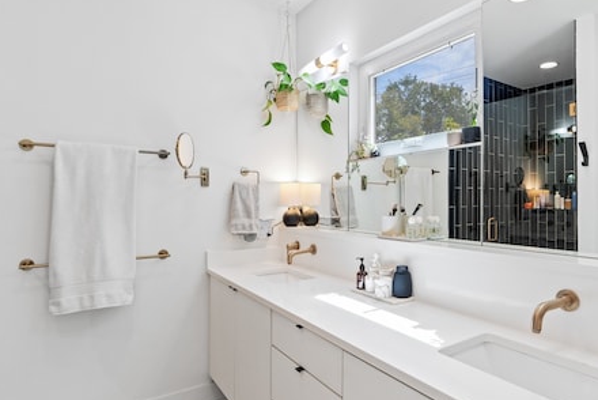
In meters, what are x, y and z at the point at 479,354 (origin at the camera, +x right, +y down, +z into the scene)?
(0.58, 0.50, 1.22)

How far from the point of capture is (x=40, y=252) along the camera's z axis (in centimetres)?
212

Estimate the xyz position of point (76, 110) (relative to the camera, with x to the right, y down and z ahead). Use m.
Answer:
(-1.13, -0.46, 2.21)

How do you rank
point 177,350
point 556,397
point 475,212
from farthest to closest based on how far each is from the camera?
point 177,350
point 475,212
point 556,397

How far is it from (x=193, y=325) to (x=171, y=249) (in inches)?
19.2

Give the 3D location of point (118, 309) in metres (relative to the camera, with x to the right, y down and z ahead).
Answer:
(-0.96, 0.60, 2.29)

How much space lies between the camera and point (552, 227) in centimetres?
131

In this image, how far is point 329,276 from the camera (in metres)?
2.27

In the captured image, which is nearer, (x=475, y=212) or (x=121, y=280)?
(x=475, y=212)

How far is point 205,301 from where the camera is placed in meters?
2.53

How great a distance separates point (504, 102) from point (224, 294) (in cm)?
170

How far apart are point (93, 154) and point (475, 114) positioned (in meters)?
1.88

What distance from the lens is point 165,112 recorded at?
242 cm

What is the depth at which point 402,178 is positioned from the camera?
200cm

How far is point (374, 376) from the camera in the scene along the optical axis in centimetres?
110

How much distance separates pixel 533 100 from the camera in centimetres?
137

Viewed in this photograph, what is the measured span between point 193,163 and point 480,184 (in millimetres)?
1653

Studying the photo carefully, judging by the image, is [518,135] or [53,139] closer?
[518,135]

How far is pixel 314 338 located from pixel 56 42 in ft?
6.40

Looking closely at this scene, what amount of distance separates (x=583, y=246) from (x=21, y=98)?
2507mm

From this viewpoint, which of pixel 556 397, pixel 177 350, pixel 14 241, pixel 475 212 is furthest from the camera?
pixel 177 350

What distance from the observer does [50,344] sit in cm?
214
